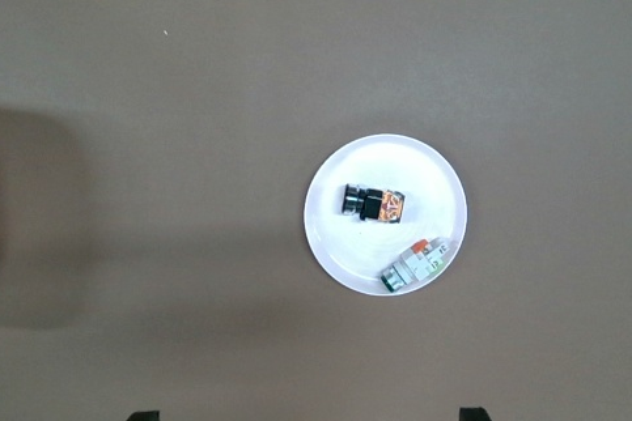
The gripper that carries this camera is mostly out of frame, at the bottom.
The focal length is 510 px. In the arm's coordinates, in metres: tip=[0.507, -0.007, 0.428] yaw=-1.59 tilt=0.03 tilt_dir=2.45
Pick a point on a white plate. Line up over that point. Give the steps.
White plate: at (353, 249)
Going straight down, the gripper lands at: (336, 235)
Gap right in the picture ~ 0.019 m
Gap up in the picture ~ -0.017 m
Picture right, in the arm's axes = (cos(yaw), sin(yaw)) = (cos(-1.59), sin(-1.59)) = (-0.019, -1.000)
Picture up, in the arm's axes = (-sin(yaw), cos(yaw)) = (1.000, -0.019)
Move = gap right * picture right + gap up * picture up = 0.019 * (-0.019, -1.000) + (-0.017) * (1.000, -0.019) = (-0.017, -0.019) m
Target = tip + move = (0.507, -0.007) + (-0.017, -0.019) = (0.490, -0.026) m
Distance to move = sqrt((-0.017)**2 + (-0.019)**2) = 0.025 m
Lined up before moving (within 0.02 m)? 0.025 >= 0.02, so no
